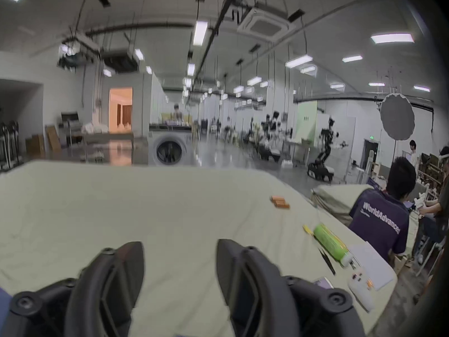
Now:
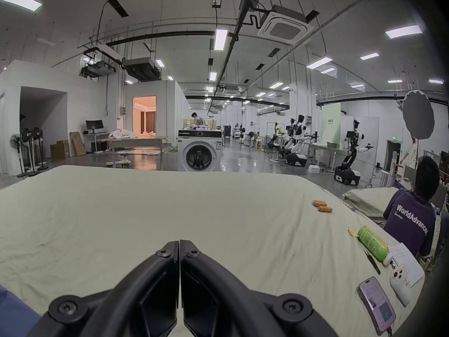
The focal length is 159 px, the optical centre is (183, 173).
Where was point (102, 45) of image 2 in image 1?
[81, 35]
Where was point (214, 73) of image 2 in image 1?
[193, 67]
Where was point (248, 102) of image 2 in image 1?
[226, 97]
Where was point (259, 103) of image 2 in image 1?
[237, 99]
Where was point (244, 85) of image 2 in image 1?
[222, 79]
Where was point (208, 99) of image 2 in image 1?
[186, 92]
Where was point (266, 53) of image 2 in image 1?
[246, 49]
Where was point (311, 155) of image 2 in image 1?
[286, 151]
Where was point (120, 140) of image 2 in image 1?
[92, 134]
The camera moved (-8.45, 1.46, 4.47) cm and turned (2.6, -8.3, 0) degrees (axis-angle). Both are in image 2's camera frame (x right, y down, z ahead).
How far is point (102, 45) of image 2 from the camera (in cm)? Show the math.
Match in image 1: (81, 35)
Lens distortion: too large to triangulate
Depth by eye ≈ 318.4 cm
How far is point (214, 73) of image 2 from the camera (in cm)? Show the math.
Match in image 1: (193, 67)
Lens distortion: too large to triangulate
Depth by eye ≈ 637.9 cm
